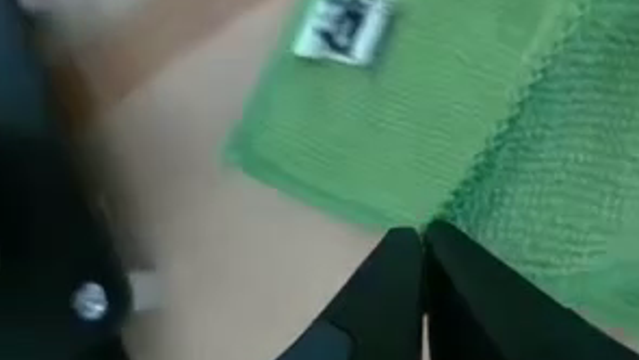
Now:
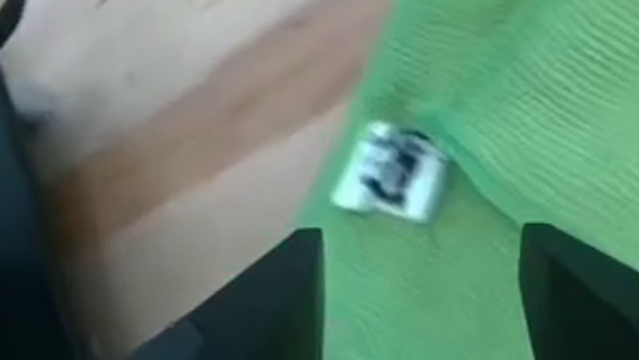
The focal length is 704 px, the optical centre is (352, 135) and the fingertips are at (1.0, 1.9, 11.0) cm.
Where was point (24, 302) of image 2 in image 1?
[39, 159]
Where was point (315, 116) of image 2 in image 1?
out of view
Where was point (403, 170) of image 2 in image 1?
[351, 25]
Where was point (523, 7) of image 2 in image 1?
out of view
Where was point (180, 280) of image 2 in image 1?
[168, 140]
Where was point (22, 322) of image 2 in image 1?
[38, 176]
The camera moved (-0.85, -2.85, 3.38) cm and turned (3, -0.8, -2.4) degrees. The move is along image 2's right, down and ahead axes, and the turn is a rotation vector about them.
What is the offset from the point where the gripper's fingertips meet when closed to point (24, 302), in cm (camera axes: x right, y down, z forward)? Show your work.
In image 1: (39, 159)
Lens distortion: small
With the camera's turn undone = (39, 159) rotated by (-3, 0.8, 2.4) degrees = (48, 183)
Parallax in y = 183 - 302 = -119 px
Pixels from centre = 183 - 135 = 48 px
Depth = (focal length * move down - pixels from centre * move ahead) / parallax = (704 * (-2.85) - 48 * 3.38) / (-119) = (-2006.4 - 162.24) / (-119) = -2168.64 / (-119) = 18.2 cm
Right of the camera = (x - centre x) * depth / focal length = (24 - 352) * 18.2 / 704 = -8.5 cm
Down from the camera = (y - centre y) * depth / focal length = (302 - 135) * 18.2 / 704 = 4.3 cm
Offset = (right, down, depth) - fingertips = (-8.5, 4.3, 18.2) - (1.0, 1.9, 11.0) = (-9.5, 2.4, 7.2) cm
Is that point where the fingertips would close? no
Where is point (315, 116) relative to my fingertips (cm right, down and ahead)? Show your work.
In image 1: out of view, so can't triangulate
Estimated depth ≈ 18.0 cm
Right of the camera = (x - centre x) * depth / focal length = (315 - 352) * 18.0 / 704 = -0.9 cm
Down from the camera = (y - centre y) * depth / focal length = (116 - 135) * 18.0 / 704 = -0.5 cm
Offset = (right, down, depth) - fingertips = (-0.9, -0.5, 18.0) - (1.0, 1.9, 11.0) = (-1.9, -2.4, 7.0) cm
Is that point where the fingertips would close? no
